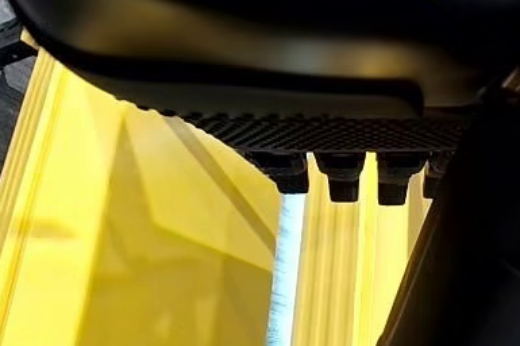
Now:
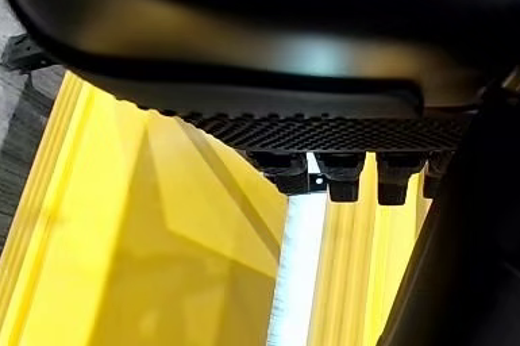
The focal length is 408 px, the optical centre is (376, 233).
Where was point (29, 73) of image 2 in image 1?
[1, 69]
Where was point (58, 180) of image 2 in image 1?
[31, 176]
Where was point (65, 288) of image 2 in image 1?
[45, 289]
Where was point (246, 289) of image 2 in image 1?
[241, 284]
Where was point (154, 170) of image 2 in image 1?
[136, 163]
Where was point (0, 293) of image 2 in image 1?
out of view
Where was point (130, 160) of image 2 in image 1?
[108, 152]
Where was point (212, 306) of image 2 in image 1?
[207, 302]
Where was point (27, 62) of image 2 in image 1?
out of view
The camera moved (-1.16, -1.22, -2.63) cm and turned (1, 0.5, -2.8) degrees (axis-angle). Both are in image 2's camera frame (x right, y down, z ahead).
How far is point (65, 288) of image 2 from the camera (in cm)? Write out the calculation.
In image 1: (45, 289)
Lens distortion: small
With the camera's turn undone = (45, 289) rotated by (-1, -0.5, 2.8) degrees = (36, 280)
Parallax in x = 36 − 65 = -29 px
Pixels from centre = 36 − 376 = -340 px
Depth = (focal length × move right − pixels from centre × move ahead) ÷ parallax = (408 × (-1.16) − (-340) × (-2.63)) ÷ (-29) = (-473.28 − 894.2) ÷ (-29) = -1367.48 ÷ (-29) = 47.2 cm
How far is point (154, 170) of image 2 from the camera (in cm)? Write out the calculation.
In image 1: (136, 163)
Lens distortion: small
With the camera's turn undone = (136, 163) rotated by (-1, -0.5, 2.8) degrees = (135, 158)
Parallax in x = 135 − 154 = -19 px
Pixels from centre = 135 − 376 = -241 px
Depth = (focal length × move right − pixels from centre × move ahead) ÷ parallax = (408 × (-1.16) − (-241) × (-2.63)) ÷ (-19) = (-473.28 − 633.83) ÷ (-19) = -1107.11 ÷ (-19) = 58.3 cm
